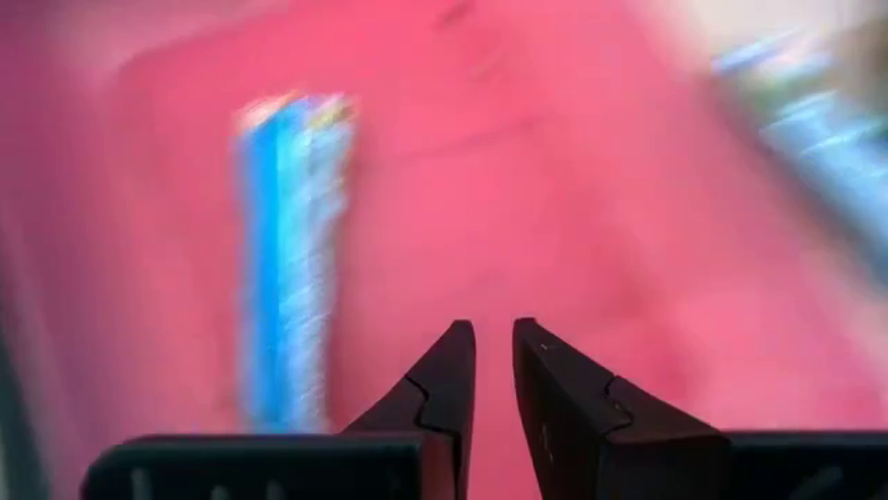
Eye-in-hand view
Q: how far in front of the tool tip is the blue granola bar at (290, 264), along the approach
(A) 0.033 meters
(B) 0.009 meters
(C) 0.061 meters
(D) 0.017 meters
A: (C)
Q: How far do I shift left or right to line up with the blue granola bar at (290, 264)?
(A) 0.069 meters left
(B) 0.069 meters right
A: (A)
